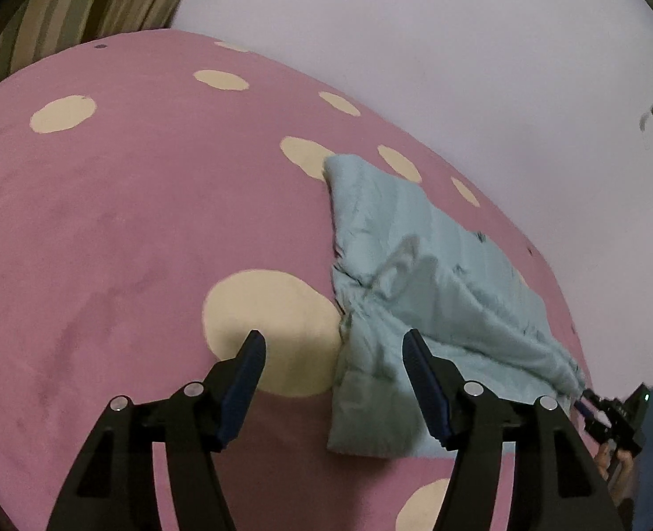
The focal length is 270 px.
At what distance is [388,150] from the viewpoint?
0.512m

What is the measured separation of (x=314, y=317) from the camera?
0.196 meters

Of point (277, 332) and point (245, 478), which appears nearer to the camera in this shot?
point (245, 478)

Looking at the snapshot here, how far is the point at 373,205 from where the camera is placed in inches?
10.97

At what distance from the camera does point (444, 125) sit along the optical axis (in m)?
0.661

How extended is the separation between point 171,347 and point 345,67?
0.763 meters

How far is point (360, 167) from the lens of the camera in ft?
0.973

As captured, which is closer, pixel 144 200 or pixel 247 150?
pixel 144 200

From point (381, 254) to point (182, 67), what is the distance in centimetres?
48.0

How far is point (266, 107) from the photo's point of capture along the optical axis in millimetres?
372

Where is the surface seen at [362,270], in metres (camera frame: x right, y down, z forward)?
(0.030, 0.004, 0.220)

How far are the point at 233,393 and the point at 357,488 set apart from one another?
12.5 cm

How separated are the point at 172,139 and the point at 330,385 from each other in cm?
27.5

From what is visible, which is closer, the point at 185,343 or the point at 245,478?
the point at 245,478

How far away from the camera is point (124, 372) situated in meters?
0.105

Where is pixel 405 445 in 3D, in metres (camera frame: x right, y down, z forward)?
(0.050, 0.115, 0.140)

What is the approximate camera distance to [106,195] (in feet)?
0.515

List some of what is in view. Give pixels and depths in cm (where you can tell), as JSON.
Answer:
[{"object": "striped curtain", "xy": [70, 13]}, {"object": "pink bed cover", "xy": [127, 229], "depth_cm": 15.5}, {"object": "pale blue-green quilted garment", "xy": [428, 301]}, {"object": "pale wall", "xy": [467, 61], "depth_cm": 50.5}]
